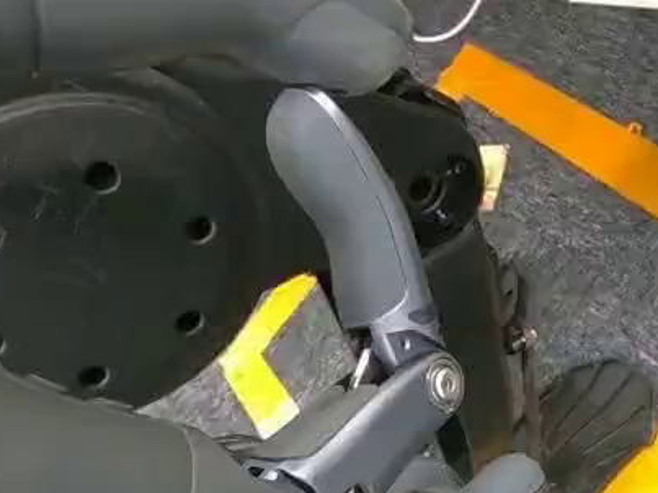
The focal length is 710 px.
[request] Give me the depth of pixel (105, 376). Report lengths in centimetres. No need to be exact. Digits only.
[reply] 23
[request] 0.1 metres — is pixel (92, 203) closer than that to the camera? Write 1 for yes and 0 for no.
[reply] 0
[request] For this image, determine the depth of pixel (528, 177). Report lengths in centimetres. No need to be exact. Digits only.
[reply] 81
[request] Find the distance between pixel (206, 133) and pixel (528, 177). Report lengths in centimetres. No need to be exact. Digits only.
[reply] 66
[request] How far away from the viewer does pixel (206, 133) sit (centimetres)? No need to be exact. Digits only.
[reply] 21
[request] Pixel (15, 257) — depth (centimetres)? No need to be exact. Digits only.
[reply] 19
